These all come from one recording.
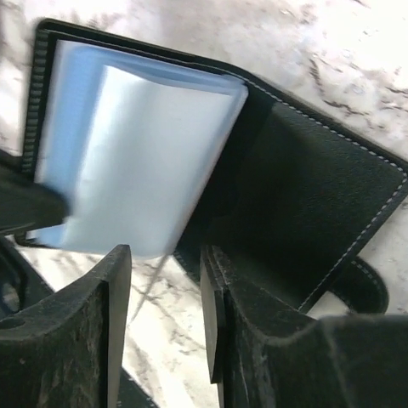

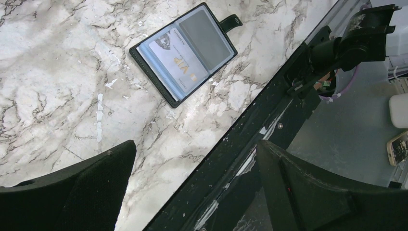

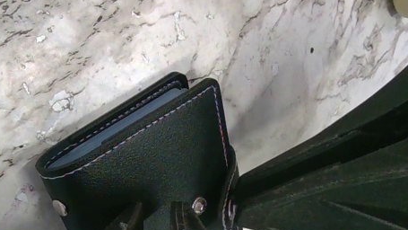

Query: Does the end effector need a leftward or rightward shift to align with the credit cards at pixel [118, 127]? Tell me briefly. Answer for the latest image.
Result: Left, no doubt.
